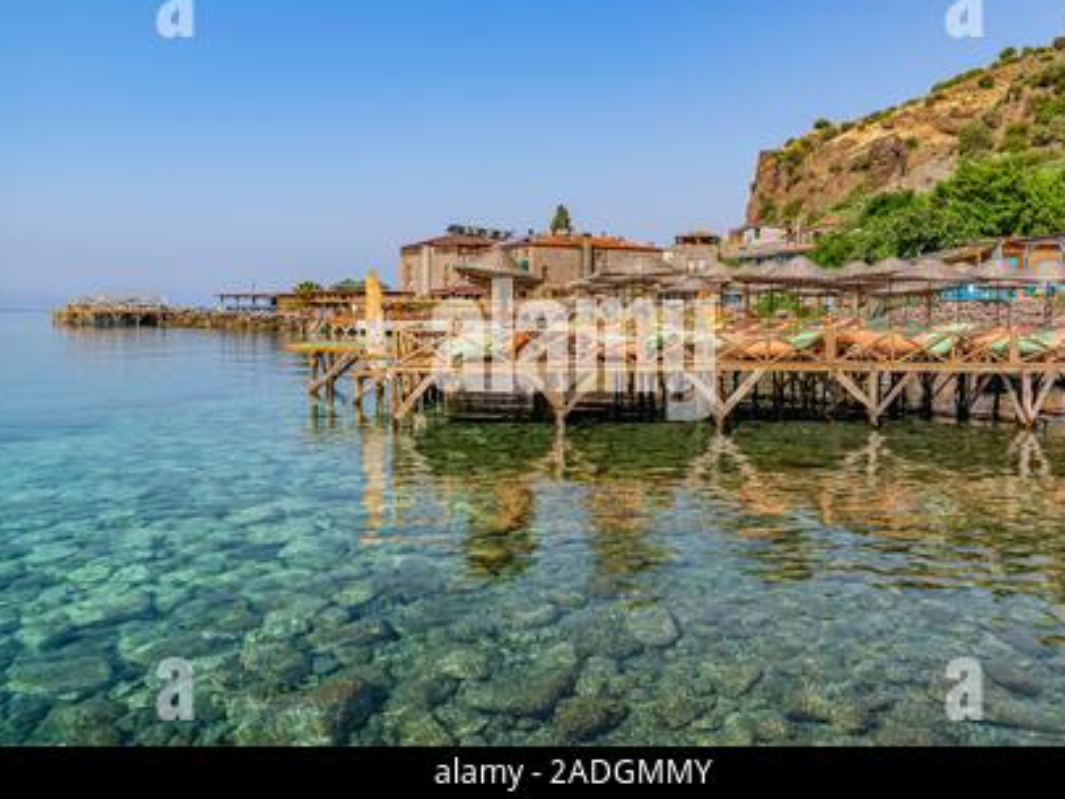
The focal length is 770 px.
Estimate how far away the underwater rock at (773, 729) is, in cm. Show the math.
Opposite edges: (754, 729), (791, 729)
Physical size ≈ 32.1 cm
Size in the image = 791 - 754 = 37 px
Distance = focal length × physical size / size in the image = 770 × 32.1 / 37 = 668.0 cm
